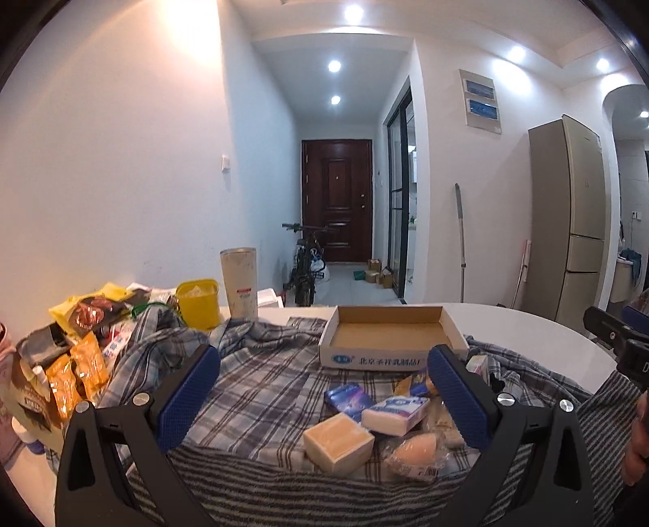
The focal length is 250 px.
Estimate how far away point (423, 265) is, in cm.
168.3
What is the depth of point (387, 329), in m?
0.50
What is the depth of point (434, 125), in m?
1.36
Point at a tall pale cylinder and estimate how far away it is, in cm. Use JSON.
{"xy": [237, 262], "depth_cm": 50.5}
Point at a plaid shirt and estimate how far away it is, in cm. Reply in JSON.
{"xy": [264, 399], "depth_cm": 31.2}
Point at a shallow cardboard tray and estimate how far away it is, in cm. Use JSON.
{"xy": [390, 337], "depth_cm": 47.2}
